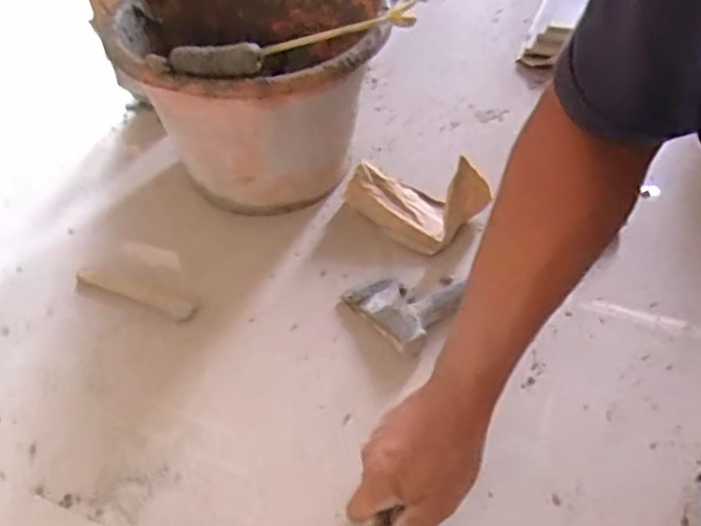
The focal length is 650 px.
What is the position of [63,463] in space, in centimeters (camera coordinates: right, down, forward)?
(-23.2, 16.1, 52.1)

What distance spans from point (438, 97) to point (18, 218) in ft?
1.755

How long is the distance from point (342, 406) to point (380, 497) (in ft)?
0.418

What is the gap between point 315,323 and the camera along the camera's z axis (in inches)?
23.86

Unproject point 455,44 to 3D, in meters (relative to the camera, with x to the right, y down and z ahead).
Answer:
(0.152, -0.319, 0.944)

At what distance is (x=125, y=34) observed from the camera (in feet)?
2.113

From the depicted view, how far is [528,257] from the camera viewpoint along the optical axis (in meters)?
0.403

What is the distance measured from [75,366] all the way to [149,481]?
14.0cm

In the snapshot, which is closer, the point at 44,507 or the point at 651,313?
the point at 44,507

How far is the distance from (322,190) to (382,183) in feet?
0.226

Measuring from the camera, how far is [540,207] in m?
0.393

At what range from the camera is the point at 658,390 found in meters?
0.549

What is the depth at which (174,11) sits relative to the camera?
714 mm

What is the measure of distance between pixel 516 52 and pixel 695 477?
0.625m

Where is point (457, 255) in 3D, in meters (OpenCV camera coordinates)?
(0.105, -0.008, 0.650)

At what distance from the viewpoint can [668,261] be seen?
2.135ft

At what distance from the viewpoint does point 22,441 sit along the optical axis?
1.756 feet

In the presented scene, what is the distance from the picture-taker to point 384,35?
581 mm

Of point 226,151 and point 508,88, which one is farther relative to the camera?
point 508,88

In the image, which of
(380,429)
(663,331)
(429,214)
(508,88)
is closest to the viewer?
(380,429)

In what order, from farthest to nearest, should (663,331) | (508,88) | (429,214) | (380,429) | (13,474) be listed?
(508,88) > (429,214) > (663,331) > (13,474) > (380,429)

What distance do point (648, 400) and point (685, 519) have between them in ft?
0.319

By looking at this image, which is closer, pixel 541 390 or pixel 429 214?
pixel 541 390
